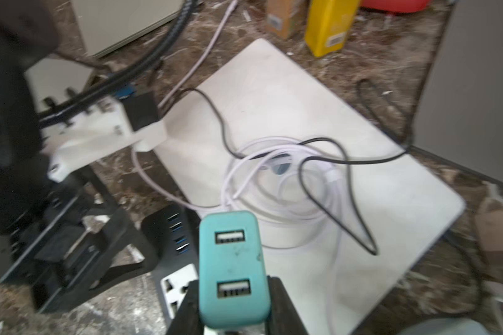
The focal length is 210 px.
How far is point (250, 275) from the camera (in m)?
0.07
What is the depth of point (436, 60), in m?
0.26
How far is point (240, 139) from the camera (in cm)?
25.6
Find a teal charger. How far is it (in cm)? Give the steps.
Pixel: (234, 297)
Edges: (199, 273), (264, 266)
Apparent size = √((264 - 199)² + (273 - 266)²) = 65 px
Real size ≈ 2.3 cm
Distance from the camera = focal length × real size / apparent size = 210 × 2.3 / 65 = 7.4 cm
